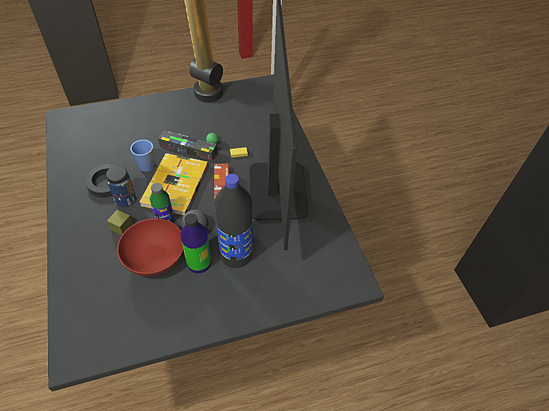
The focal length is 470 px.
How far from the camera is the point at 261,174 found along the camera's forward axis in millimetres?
1447

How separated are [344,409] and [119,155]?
124.5cm

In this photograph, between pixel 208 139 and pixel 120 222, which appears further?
pixel 208 139

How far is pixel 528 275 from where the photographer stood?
170.7 cm

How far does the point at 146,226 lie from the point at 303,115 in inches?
68.24

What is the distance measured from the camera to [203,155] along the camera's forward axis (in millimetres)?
1484

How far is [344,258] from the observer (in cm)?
128.0

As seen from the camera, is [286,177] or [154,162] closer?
[286,177]

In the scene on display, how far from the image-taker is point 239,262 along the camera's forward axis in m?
1.230

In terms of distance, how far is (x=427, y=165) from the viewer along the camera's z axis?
2594mm

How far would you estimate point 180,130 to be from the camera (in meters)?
1.570

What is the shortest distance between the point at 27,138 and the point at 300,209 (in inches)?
77.69

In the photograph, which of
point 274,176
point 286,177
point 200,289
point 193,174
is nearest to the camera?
point 286,177

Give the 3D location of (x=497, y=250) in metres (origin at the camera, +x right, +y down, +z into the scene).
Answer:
(0.878, 0.177, 1.845)

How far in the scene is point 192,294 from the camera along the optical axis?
1200 mm

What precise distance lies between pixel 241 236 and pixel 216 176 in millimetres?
316

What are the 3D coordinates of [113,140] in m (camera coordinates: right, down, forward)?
(-0.525, -0.211, 1.531)
